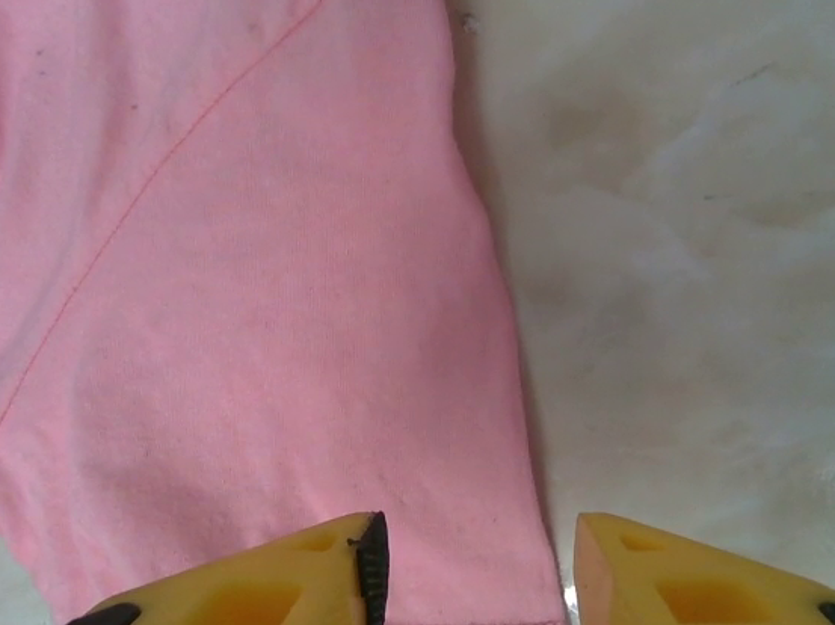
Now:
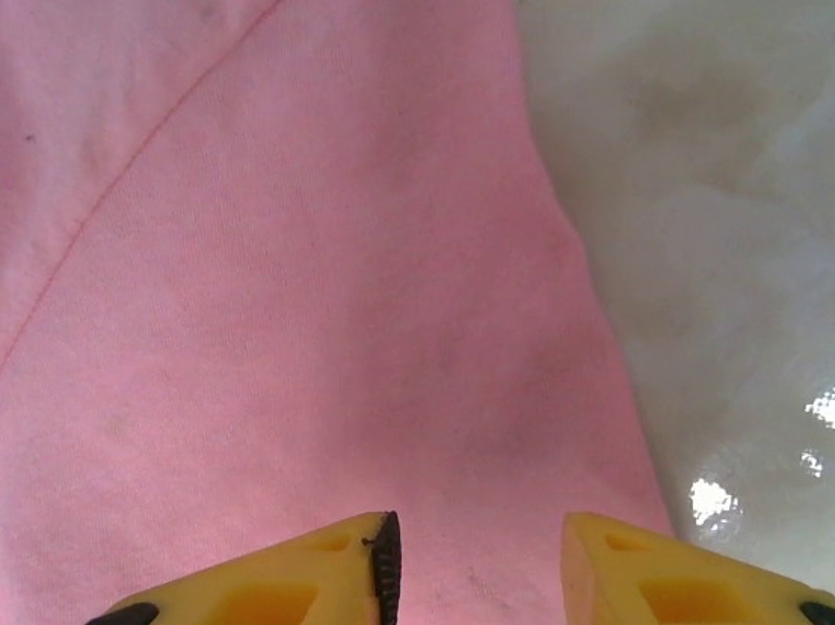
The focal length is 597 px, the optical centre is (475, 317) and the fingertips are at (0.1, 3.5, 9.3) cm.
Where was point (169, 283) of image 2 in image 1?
[206, 219]
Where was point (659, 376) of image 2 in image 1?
[540, 337]
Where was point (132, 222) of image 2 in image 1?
[187, 173]
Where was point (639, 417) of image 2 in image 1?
[521, 369]
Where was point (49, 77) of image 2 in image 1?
[151, 64]
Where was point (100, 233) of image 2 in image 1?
[166, 178]
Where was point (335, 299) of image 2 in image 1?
[313, 246]
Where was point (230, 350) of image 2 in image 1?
[238, 274]
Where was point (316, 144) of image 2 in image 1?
[313, 128]
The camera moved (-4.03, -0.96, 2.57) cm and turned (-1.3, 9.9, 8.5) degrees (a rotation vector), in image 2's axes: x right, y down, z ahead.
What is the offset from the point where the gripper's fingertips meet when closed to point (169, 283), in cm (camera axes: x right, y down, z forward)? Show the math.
Match in image 1: (206, 219)
Lens distortion: small
Without the rotation = (206, 219) rotated by (1.3, -9.9, -8.5) degrees = (55, 248)
Shift in x = 55 − 169 = -114 px
Pixels from centre = 55 − 475 = -420 px
Depth = (focal length × move right − pixels from centre × move ahead) ÷ shift = (597 × (-4.03) − (-420) × 2.57) ÷ (-114) = (-2405.91 − (-1079.4)) ÷ (-114) = -1326.51 ÷ (-114) = 11.6 cm
Right of the camera = (x − centre x) × depth ÷ focal length = (169 − 475) × 11.6 ÷ 597 = -5.9 cm
Down from the camera = (y − centre y) × depth ÷ focal length = (283 − 317) × 11.6 ÷ 597 = -0.7 cm
Offset = (right, down, depth) − fingertips = (-5.9, -0.7, 11.6) − (0.1, 3.5, 9.3) = (-6.0, -4.2, 2.3) cm
Between the fingers? no
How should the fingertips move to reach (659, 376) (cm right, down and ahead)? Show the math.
Match in image 1: (540, 337)
Lens distortion: small
Without the rotation = (540, 337) rotated by (1.3, -9.9, -8.5) degrees = (438, 321)
Shift in x = 438 − 659 = -221 px
Pixels from centre = 438 − 475 = -37 px
Depth = (focal length × move right − pixels from centre × move ahead) ÷ shift = (597 × (-4.03) − (-37) × 2.57) ÷ (-221) = (-2405.91 − (-95.09)) ÷ (-221) = -2310.82 ÷ (-221) = 10.5 cm
Right of the camera = (x − centre x) × depth ÷ focal length = (659 − 475) × 10.5 ÷ 597 = 3.2 cm
Down from the camera = (y − centre y) × depth ÷ focal length = (376 − 317) × 10.5 ÷ 597 = 1.0 cm
Offset = (right, down, depth) − fingertips = (3.2, 1.0, 10.5) − (0.1, 3.5, 9.3) = (3.1, -2.5, 1.2) cm
Between the fingers? no
